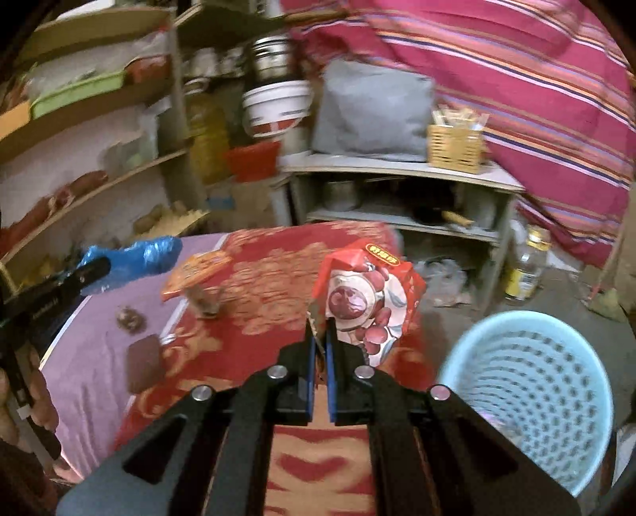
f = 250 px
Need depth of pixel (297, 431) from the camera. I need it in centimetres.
Approximately 17.8 cm.
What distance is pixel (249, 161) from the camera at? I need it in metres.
It's about 0.785 m away.
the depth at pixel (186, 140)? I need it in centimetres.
That's 71.2 cm.
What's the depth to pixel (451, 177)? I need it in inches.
About 22.5 in.
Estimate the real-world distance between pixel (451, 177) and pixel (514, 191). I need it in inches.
approx 7.9 in
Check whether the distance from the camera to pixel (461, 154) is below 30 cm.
no
